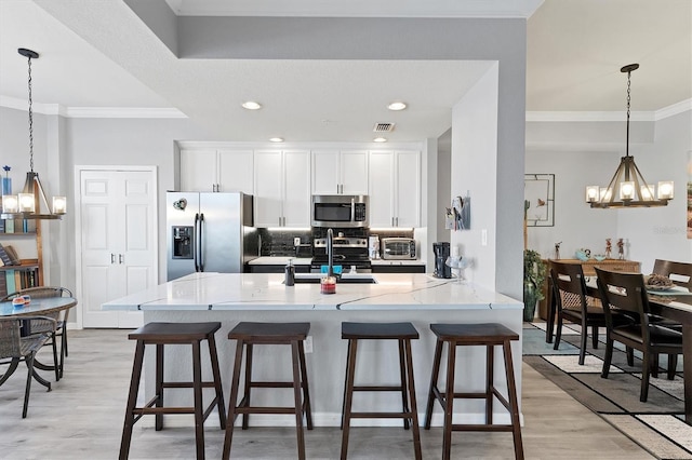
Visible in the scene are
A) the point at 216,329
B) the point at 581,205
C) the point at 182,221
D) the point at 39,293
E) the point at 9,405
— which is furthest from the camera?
the point at 581,205

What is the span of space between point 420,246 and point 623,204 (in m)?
2.19

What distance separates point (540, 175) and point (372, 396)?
4.38 meters

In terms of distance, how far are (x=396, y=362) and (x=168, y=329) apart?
1.42 m

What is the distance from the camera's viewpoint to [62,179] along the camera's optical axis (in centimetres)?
451

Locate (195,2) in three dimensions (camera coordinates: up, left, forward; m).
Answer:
(1.42, 0.94, 2.33)

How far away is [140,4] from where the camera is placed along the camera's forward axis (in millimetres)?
1921

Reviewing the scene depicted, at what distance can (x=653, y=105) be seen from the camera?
179 inches

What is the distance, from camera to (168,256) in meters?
4.27

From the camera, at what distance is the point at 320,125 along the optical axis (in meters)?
3.90

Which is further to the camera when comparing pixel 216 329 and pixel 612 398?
pixel 612 398

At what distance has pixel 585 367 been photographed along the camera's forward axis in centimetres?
345

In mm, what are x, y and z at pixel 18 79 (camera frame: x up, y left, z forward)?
(1468, 3184, 3645)

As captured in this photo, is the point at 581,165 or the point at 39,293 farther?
the point at 581,165

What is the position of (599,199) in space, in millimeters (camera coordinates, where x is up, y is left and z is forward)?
(350, -2876, 4246)

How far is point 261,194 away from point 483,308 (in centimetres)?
338

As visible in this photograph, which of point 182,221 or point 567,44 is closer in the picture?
point 567,44

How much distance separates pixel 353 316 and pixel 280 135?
2.67 m

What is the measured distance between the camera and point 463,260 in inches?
110

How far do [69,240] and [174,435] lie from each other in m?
3.43

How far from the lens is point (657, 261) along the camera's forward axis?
13.0 ft

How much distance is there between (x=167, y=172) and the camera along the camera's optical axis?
4621 millimetres

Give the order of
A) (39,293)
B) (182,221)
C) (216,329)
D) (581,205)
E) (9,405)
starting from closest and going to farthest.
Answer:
(216,329), (9,405), (39,293), (182,221), (581,205)
